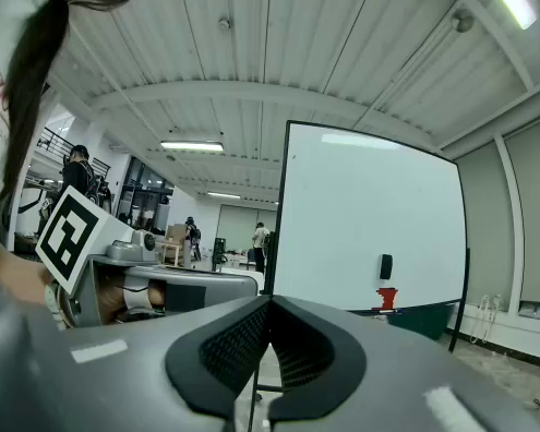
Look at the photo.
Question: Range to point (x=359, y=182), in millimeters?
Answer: Somewhere near 624 mm.

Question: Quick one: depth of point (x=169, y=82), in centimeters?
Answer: Maybe 148.6 cm.

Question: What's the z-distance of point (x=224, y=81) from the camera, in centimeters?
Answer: The camera is 150.0 cm from point (x=224, y=81).

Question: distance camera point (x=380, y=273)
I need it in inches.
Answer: Approximately 21.9 in.

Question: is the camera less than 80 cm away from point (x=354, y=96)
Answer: nope

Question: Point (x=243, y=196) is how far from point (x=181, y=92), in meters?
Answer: Close to 2.477 m.

